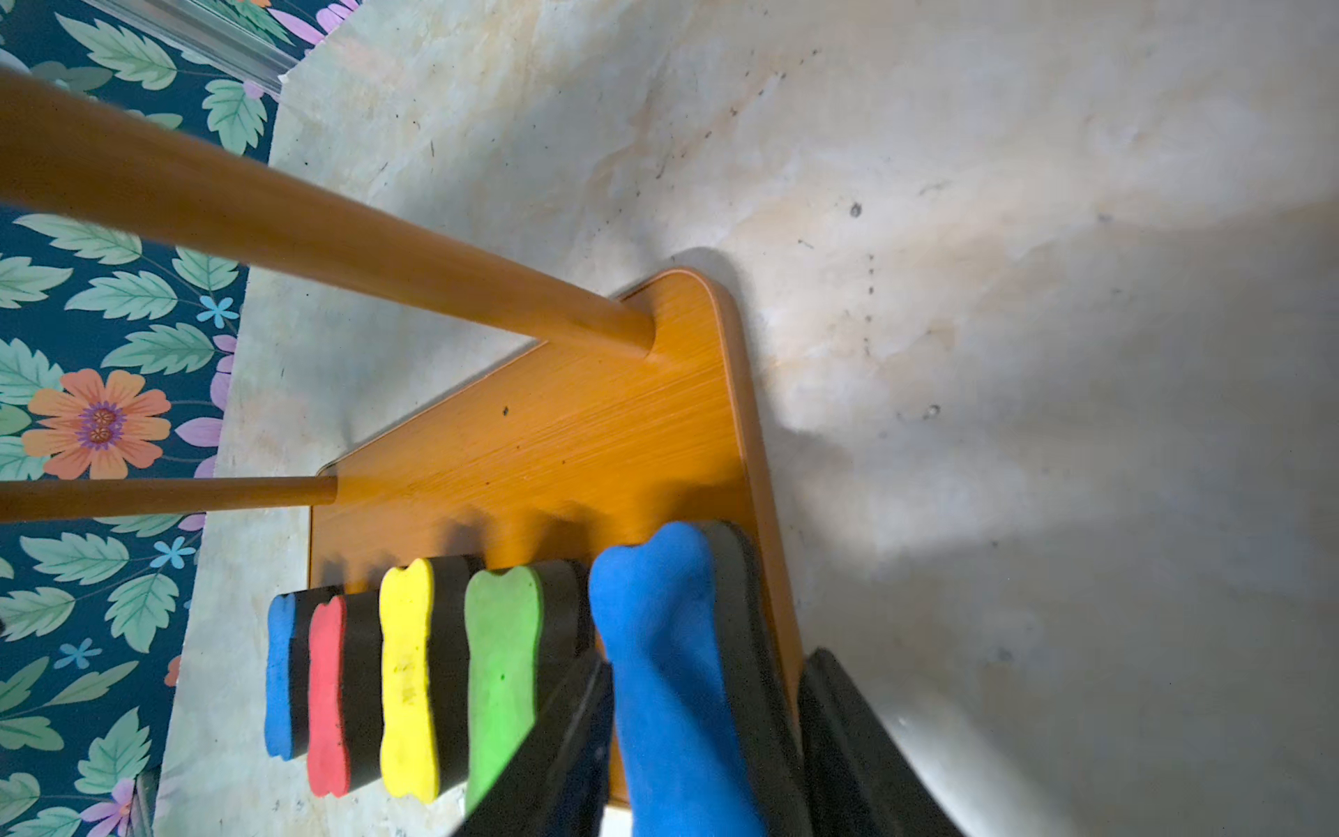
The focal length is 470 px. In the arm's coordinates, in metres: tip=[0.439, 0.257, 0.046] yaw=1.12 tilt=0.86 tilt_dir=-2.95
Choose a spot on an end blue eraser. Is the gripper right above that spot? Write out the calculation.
End blue eraser: pixel (666, 637)
Where the gripper would land: (692, 674)
Gap right in the picture ≈ -0.006 m
Gap up in the picture ≈ 0.006 m
Picture right, in the arm's axes = (cos(yaw), sin(yaw)) = (cos(1.12), sin(1.12)) = (0.436, 0.900)
Picture up, in the arm's axes = (-sin(yaw), cos(yaw)) = (-0.900, 0.436)
Move = gap right × picture right + gap up × picture up = -0.006 × (0.436, 0.900) + 0.006 × (-0.900, 0.436) = (-0.008, -0.003) m
Goal = tip + move = (0.439, 0.257) + (-0.008, -0.003) = (0.431, 0.254) m
Distance to move = √((-0.008)² + (-0.003)²) = 0.009 m
Lined up (within 0.02 m)? 0.009 < 0.02, so yes
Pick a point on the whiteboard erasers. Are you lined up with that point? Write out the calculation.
Whiteboard erasers: pixel (409, 674)
Where the gripper would land: (692, 674)
Gap right in the picture ≈ -0.125 m
Gap up in the picture ≈ -0.025 m
Picture right, in the arm's axes = (cos(yaw), sin(yaw)) = (cos(1.12), sin(1.12)) = (0.436, 0.900)
Picture up, in the arm's axes = (-sin(yaw), cos(yaw)) = (-0.900, 0.436)
Move = gap right × picture right + gap up × picture up = -0.125 × (0.436, 0.900) + (-0.025) × (-0.900, 0.436) = (-0.032, -0.123) m
Goal = tip + move = (0.439, 0.257) + (-0.032, -0.123) = (0.407, 0.134) m
Distance to move = √((-0.032)² + (-0.123)²) = 0.127 m
Lined up (within 0.02 m)? 0.127 ≥ 0.02, so no
